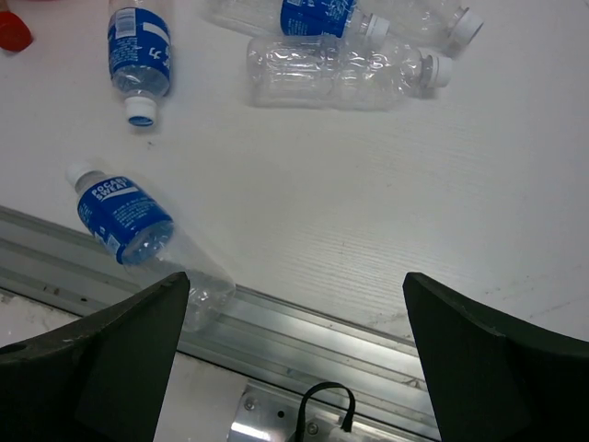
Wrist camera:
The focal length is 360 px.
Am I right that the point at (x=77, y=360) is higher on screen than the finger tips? no
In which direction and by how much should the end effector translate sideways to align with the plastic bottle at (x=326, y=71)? right: 36 mm
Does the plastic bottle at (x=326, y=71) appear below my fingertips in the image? no
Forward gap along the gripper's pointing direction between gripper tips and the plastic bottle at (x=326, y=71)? ~323 mm
